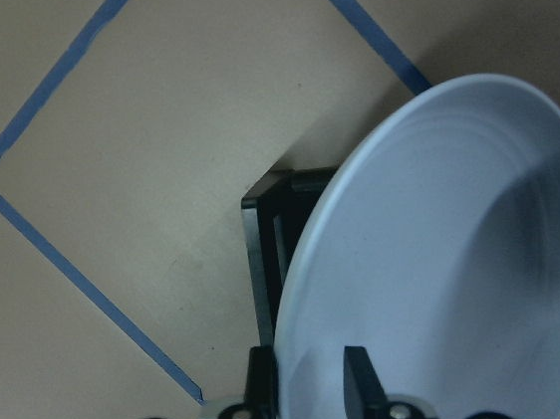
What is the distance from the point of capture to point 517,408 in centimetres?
24.1

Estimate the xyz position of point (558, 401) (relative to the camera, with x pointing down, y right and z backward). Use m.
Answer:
(0.100, 0.145, -0.242)

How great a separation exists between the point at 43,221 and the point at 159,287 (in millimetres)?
87

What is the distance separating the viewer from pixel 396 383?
13.1cm

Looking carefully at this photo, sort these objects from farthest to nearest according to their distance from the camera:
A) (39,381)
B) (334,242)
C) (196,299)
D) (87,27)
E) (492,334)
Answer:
(39,381) > (196,299) > (87,27) > (492,334) > (334,242)

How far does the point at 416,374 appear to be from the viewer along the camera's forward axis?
220 millimetres

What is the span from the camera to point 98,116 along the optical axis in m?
0.28

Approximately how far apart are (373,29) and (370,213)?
11.3 centimetres

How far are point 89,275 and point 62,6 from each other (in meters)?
0.16

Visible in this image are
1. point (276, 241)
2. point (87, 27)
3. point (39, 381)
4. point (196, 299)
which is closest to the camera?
point (276, 241)

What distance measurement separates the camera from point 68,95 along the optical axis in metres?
0.27

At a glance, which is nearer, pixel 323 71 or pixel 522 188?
pixel 522 188

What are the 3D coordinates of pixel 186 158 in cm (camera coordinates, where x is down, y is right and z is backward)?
(-3.0, -5.5, -27.4)

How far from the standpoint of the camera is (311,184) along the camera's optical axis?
0.23 m

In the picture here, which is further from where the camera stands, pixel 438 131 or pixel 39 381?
pixel 39 381

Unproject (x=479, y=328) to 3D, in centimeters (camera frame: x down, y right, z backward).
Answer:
(6.2, 10.3, -23.9)

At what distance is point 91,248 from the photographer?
29.7 centimetres

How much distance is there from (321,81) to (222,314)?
0.16 m

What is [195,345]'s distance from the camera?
0.30 m

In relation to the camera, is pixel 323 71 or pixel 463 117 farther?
pixel 323 71

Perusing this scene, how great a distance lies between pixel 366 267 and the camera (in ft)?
0.63

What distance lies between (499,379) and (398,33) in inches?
7.44

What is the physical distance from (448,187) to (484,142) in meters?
0.03
